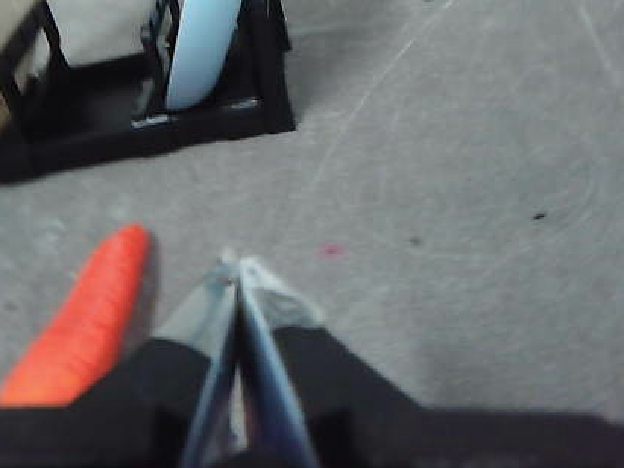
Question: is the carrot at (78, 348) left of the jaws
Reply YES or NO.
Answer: YES

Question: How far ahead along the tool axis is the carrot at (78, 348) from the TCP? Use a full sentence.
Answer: Along the tool axis, the carrot at (78, 348) sits beyond the tool tip by 3.7 inches.

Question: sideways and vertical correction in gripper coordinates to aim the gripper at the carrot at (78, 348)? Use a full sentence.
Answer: The in-plane displacement from the gripper axis to the carrot at (78, 348) amounts to 2.4 inches left and 3.6 inches down.

